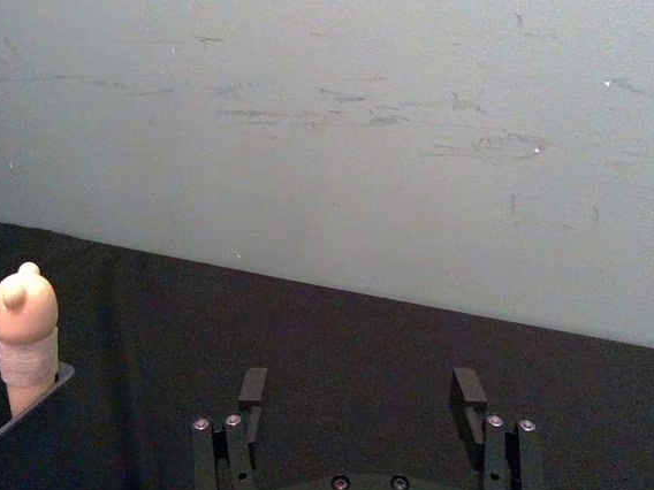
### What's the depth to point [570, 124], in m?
It's about 0.323 m away.

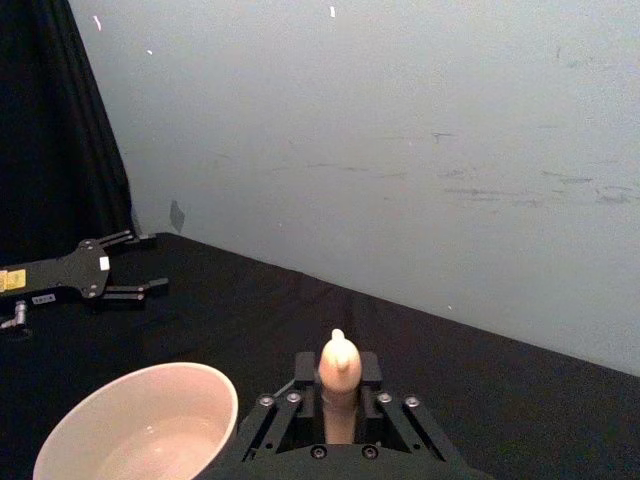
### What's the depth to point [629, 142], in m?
It's about 0.313 m away.

